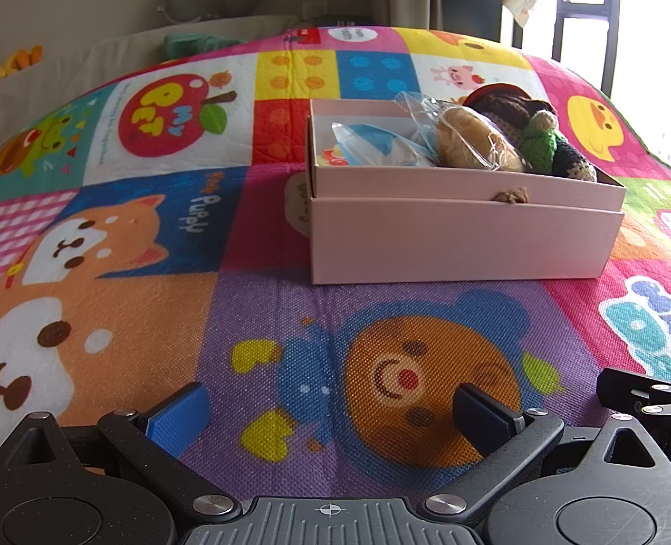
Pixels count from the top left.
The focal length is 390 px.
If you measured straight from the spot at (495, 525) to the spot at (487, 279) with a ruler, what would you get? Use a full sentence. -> Between the spot at (495, 525) and the spot at (487, 279), the distance is 18.6 cm.
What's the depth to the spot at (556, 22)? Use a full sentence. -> In camera coordinates, the spot at (556, 22) has a depth of 234.2 cm.
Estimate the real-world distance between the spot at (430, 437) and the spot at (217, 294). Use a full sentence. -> The segment joining the spot at (430, 437) and the spot at (217, 294) has a length of 13.4 cm.
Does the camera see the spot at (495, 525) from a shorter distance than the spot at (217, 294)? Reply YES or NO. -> YES
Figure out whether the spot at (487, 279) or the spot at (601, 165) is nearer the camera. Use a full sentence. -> Of the spot at (601, 165) and the spot at (487, 279), the shallower in depth is the spot at (487, 279).
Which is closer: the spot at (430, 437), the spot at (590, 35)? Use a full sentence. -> Of the spot at (430, 437) and the spot at (590, 35), nearest the camera position is the spot at (430, 437).
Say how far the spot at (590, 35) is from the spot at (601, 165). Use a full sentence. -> The direct distance between the spot at (590, 35) and the spot at (601, 165) works out to 270.6 cm.
